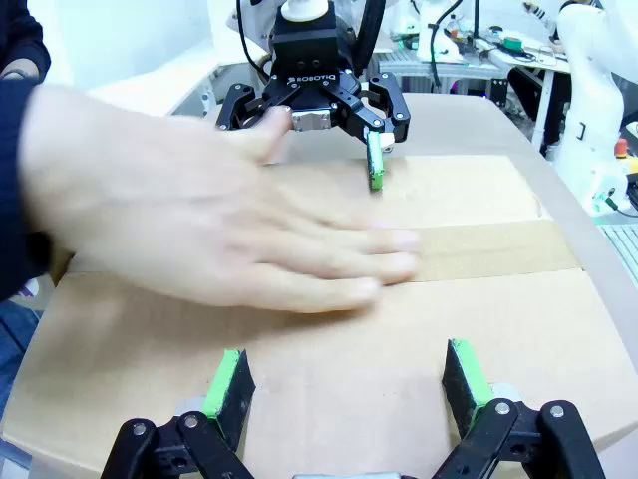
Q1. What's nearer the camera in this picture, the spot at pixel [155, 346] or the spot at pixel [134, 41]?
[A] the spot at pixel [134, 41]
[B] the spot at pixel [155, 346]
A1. [B]

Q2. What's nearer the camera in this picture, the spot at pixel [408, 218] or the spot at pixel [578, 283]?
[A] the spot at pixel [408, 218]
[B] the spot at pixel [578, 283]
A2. [B]

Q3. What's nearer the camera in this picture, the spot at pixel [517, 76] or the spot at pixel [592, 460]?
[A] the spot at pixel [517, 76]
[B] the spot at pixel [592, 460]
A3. [B]

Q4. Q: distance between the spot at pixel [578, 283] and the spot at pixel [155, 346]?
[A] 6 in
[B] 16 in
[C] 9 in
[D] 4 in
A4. [C]

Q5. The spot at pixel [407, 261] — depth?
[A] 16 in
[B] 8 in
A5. [B]

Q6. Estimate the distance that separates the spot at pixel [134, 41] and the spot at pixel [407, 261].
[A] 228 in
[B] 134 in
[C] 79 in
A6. [C]

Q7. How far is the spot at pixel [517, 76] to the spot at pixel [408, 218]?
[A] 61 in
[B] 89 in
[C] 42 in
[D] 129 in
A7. [B]

